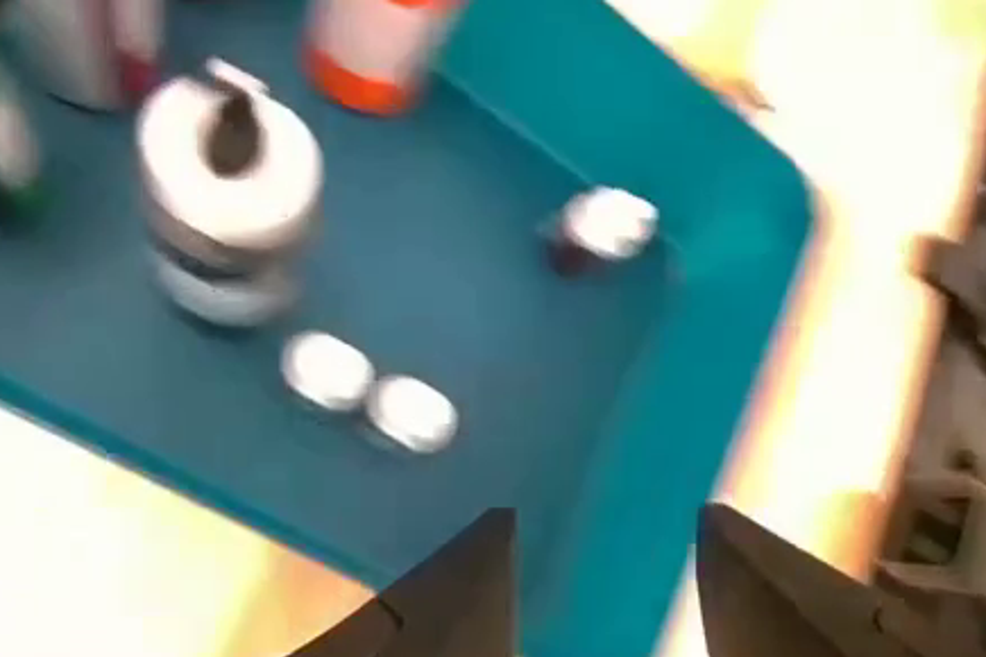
fingertip-to-small white cap @ (x=327, y=370) distance (inches)	6
Euclidean distance to the teal tray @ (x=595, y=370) from fingertips (inches)	7
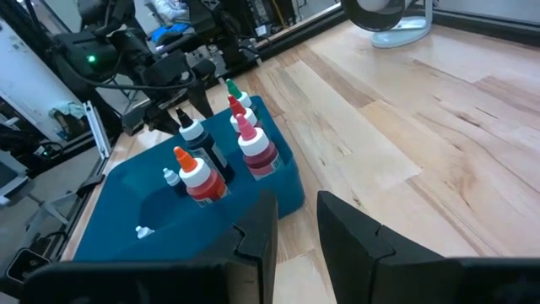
fingertip-to-small bottle @ (x=263, y=160) distance (inches)	6
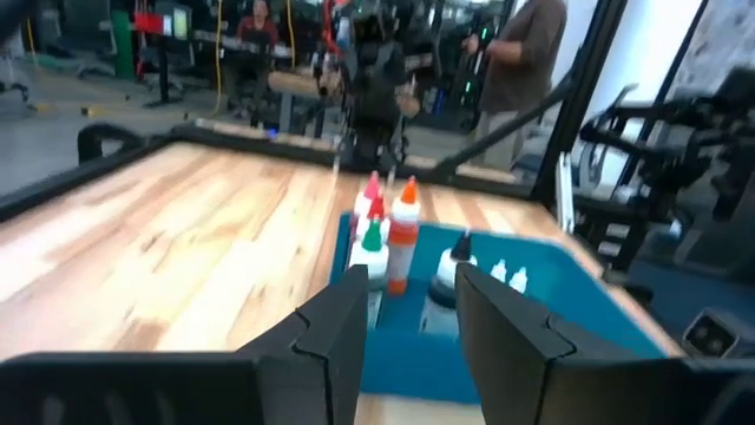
fingertip-to-blue container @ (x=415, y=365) distance (inches)	7
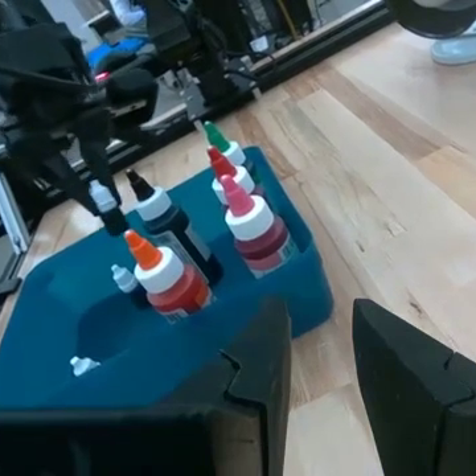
fingertip-to-teal bin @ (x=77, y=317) distance (inches)	15
